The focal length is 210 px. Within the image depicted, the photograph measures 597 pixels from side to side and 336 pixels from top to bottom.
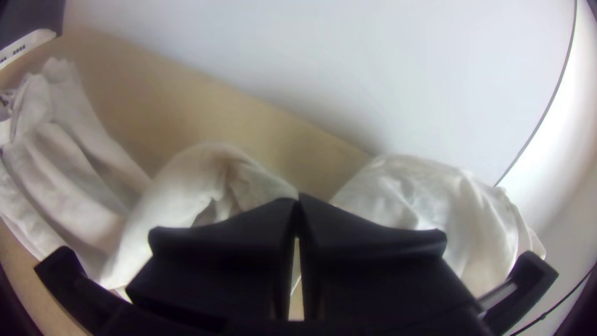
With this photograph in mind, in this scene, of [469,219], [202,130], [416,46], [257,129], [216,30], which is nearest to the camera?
[469,219]

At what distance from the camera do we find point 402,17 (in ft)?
1.211

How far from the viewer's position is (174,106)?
0.283m

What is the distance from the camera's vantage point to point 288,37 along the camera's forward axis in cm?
44.7

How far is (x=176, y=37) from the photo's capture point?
1.552 feet

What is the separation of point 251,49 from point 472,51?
0.551m

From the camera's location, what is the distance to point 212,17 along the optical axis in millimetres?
437

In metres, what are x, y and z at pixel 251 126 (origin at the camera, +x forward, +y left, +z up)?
(0.326, 0.074, 0.025)

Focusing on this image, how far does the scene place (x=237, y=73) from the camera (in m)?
0.513

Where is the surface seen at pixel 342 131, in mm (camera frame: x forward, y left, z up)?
(542, -111, 28)

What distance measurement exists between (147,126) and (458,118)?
0.658 m

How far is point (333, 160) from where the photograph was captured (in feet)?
1.142

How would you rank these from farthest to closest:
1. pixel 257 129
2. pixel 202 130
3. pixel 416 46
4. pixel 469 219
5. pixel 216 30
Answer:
1. pixel 216 30
2. pixel 416 46
3. pixel 257 129
4. pixel 202 130
5. pixel 469 219

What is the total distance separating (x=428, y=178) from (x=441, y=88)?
1.181 ft

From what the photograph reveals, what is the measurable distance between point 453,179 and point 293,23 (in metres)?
0.431

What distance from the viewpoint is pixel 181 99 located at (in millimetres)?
305

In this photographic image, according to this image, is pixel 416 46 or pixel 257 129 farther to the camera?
pixel 416 46

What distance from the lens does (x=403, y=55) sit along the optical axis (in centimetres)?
41.3

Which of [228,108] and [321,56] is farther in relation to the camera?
[321,56]

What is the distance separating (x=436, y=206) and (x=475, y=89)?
43.5cm

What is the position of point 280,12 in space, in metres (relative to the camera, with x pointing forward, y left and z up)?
(0.418, 0.041, 0.293)

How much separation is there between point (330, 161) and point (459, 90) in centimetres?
39.3

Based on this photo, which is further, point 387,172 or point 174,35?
point 174,35
